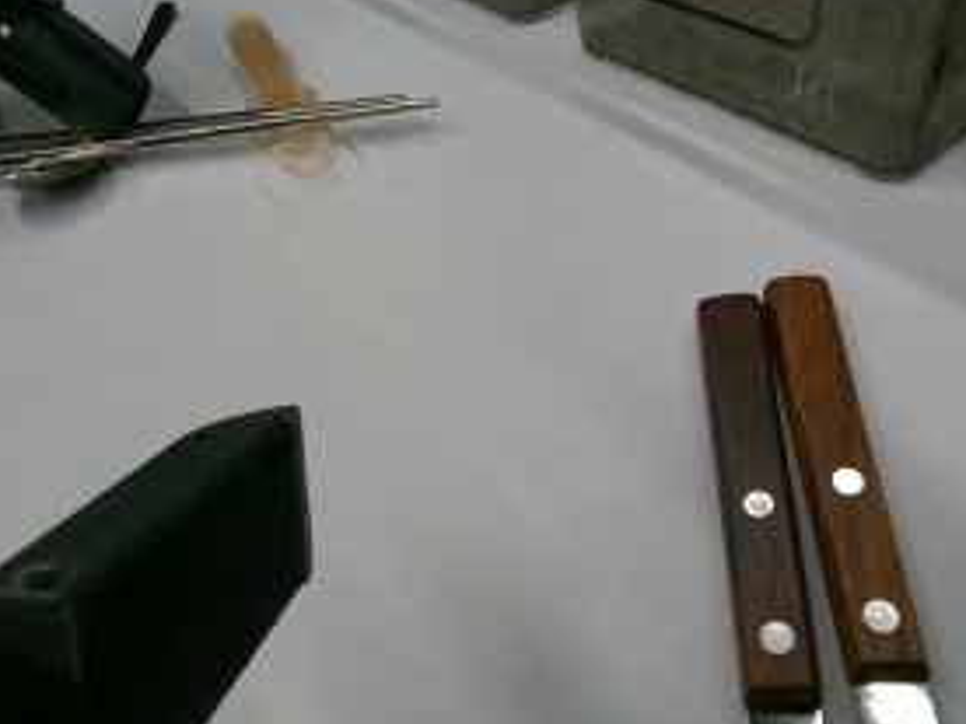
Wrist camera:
Q1. How far away does the wooden handle @ (x=768, y=575) sit from the point where this was shot?
A) 10 inches B) 3 inches C) 5 inches
A1. C

